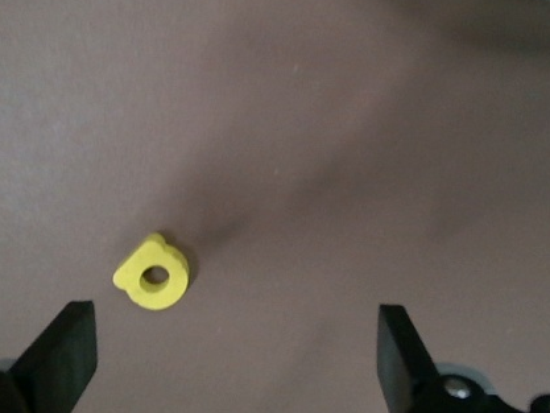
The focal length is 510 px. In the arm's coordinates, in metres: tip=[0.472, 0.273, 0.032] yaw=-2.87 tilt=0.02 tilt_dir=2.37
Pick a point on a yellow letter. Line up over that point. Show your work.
Yellow letter: at (153, 272)
Going straight down, the gripper lands at: (245, 268)
Gap right in the picture ≈ -0.036 m
Gap up in the picture ≈ 0.000 m
Picture right, in the arm's axes = (cos(yaw), sin(yaw)) = (cos(-2.87), sin(-2.87)) = (-0.963, -0.268)
Picture up, in the arm's axes = (-sin(yaw), cos(yaw)) = (0.268, -0.963)
Move = gap right × picture right + gap up × picture up = -0.036 × (-0.963, -0.268) + 0.000 × (0.268, -0.963) = (0.035, 0.010) m
Target = tip + move = (0.472, 0.273) + (0.035, 0.010) = (0.507, 0.283) m
Length of the move = √(0.035² + 0.010²) = 0.036 m
Lined up already (within 0.02 m)? 0.036 ≥ 0.02, so no
